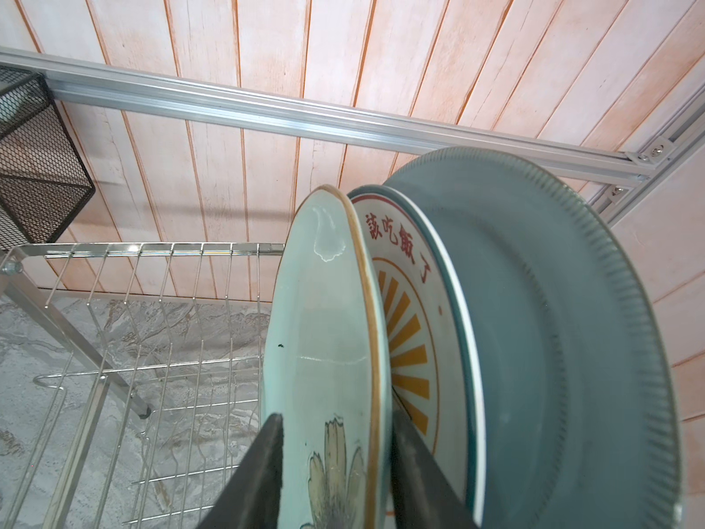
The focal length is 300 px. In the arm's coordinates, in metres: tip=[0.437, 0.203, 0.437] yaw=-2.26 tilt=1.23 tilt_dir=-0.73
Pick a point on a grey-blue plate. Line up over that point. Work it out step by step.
Grey-blue plate: at (580, 408)
Spot straight below the gripper: (318, 460)
Error right in the picture ≈ 0.078 m
Error up in the picture ≈ 0.003 m
Picture right, in the arm's axes = (cos(yaw), sin(yaw)) = (cos(-2.26), sin(-2.26)) = (-0.636, -0.772)
Picture up, in the arm's axes = (-sin(yaw), cos(yaw)) = (0.772, -0.636)
Move = error right × picture right + error up × picture up = 0.078 × (-0.636, -0.772) + 0.003 × (0.772, -0.636) = (-0.047, -0.062) m
Goal = tip + move = (0.437, 0.203) + (-0.047, -0.062) = (0.390, 0.141) m
Length of the move = √((-0.047)² + (-0.062)²) = 0.078 m
Already lined up (within 0.02 m)? 0.078 ≥ 0.02, so no
